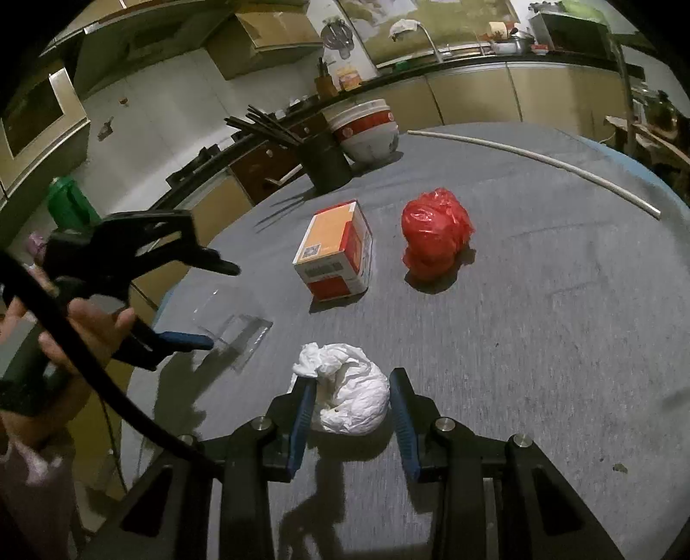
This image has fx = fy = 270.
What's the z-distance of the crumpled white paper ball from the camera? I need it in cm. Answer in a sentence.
Along the camera's viewing axis, the crumpled white paper ball is 11.1 centimeters out.
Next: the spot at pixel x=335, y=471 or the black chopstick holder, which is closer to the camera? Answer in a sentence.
Of the spot at pixel x=335, y=471 and the black chopstick holder, the shallower in depth is the spot at pixel x=335, y=471.
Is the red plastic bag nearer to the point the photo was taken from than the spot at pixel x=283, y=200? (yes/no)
Yes
